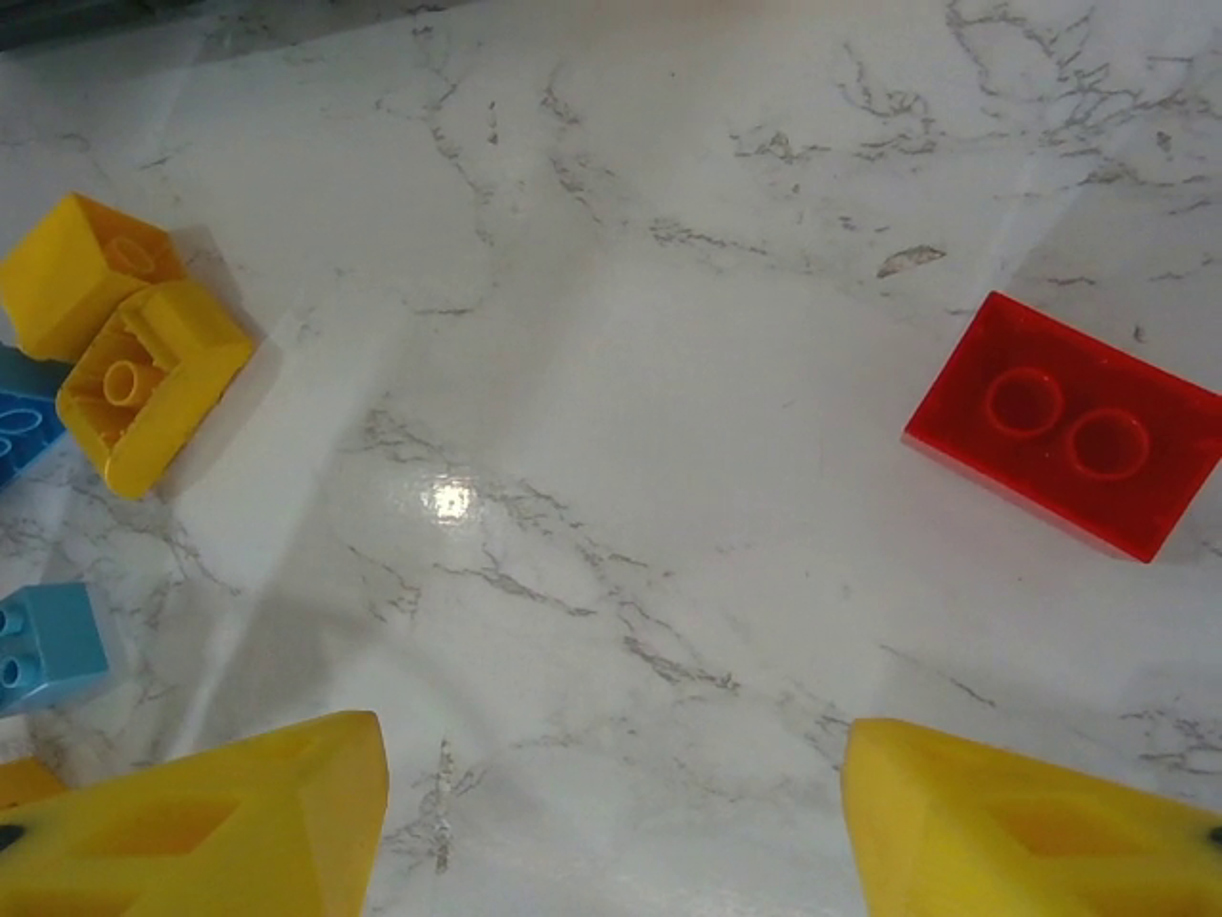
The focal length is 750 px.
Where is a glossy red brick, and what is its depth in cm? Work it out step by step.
Location: (1064, 425)
Endpoints: (1032, 502), (1113, 349)
Size in pixels = √((1113 − 1032)² + (502 − 349)²) = 173 px
Physical size ≈ 3.2 cm
Depth = focal length × physical size ÷ size in pixels = 750 × 3.2 ÷ 173 = 13.9 cm
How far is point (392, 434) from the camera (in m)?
0.211
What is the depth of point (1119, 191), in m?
0.158
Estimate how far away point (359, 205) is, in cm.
22.1
